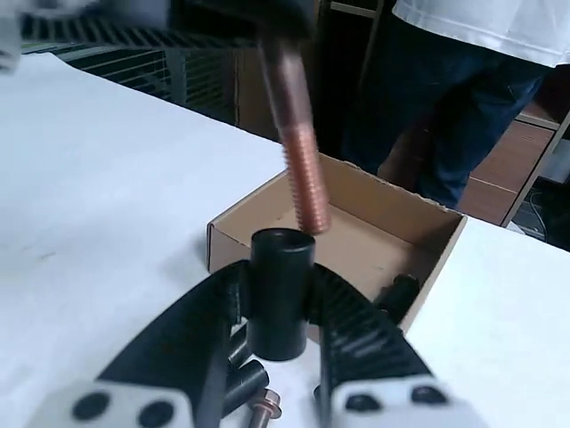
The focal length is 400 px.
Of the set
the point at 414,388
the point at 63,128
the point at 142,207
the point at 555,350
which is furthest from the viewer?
the point at 63,128

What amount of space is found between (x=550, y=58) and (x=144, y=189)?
2.305ft

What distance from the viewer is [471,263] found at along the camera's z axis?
37.3 centimetres

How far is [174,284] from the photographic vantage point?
0.307 metres

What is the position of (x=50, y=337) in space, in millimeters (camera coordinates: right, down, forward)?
(-156, 79, 259)

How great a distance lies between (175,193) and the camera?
399 millimetres

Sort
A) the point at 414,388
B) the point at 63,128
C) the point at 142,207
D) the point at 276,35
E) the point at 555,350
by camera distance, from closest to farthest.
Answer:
1. the point at 414,388
2. the point at 276,35
3. the point at 555,350
4. the point at 142,207
5. the point at 63,128

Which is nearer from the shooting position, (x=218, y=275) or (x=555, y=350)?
(x=218, y=275)

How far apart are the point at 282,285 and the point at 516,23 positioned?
723mm

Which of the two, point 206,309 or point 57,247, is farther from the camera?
point 57,247

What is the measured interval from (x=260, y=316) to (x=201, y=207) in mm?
271

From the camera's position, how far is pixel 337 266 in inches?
13.52

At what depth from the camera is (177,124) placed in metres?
0.518

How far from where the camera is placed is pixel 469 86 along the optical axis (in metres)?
0.826

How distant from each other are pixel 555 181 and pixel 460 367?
183.4 cm

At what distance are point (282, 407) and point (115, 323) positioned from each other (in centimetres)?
12.6

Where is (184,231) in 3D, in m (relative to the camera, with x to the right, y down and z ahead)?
(-0.096, 0.015, 0.357)

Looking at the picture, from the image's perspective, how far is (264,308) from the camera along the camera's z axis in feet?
0.424

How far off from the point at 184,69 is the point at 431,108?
2.400 feet

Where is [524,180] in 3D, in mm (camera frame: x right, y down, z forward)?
(607, -89, 1059)

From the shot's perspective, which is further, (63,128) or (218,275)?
(63,128)

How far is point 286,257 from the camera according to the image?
123 mm

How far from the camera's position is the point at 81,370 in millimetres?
245
